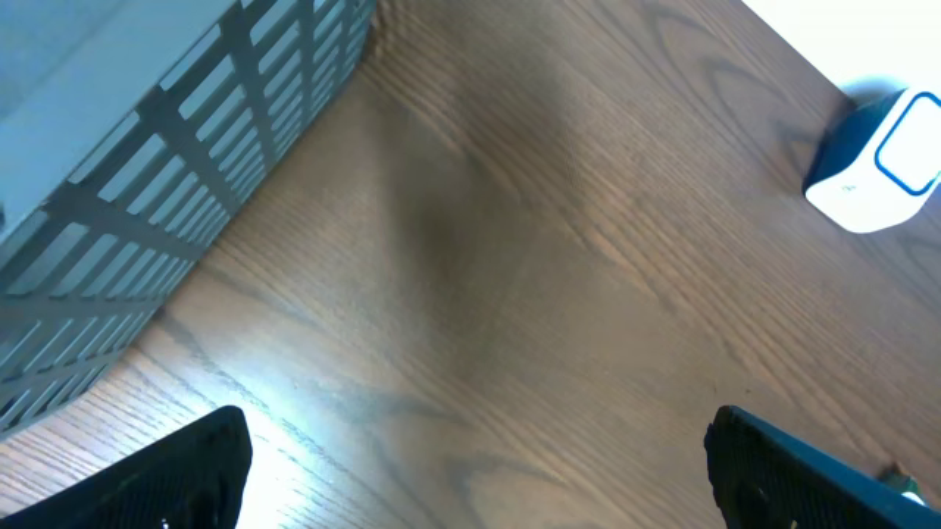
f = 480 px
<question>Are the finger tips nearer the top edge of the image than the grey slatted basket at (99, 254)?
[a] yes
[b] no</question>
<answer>[b]</answer>
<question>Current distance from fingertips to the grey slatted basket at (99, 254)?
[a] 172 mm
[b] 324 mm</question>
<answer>[a]</answer>
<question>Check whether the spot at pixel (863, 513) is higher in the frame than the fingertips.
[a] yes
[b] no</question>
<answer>[b]</answer>
